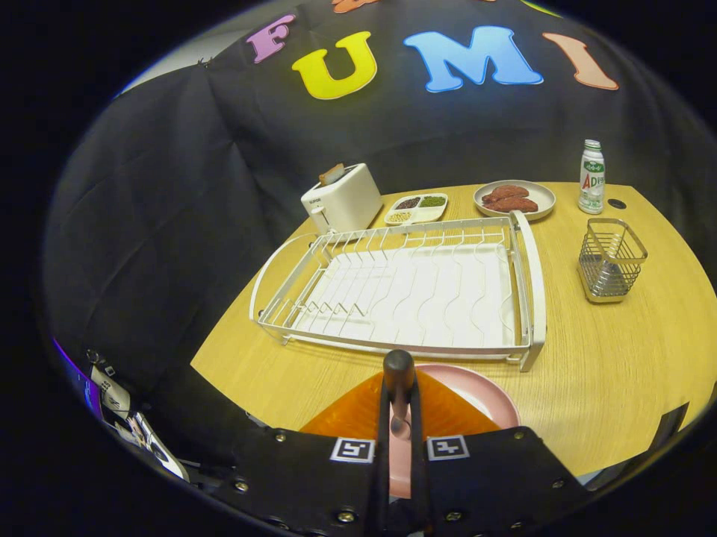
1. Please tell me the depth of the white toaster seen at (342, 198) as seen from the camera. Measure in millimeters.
543 millimeters
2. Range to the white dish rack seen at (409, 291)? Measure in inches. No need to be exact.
15 inches
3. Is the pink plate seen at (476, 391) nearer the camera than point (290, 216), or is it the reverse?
the pink plate seen at (476, 391)
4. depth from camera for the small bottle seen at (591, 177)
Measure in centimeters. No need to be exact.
29 centimeters
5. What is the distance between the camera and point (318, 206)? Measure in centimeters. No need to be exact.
56 centimeters
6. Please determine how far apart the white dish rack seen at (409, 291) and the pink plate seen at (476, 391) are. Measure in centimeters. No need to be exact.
21 centimeters
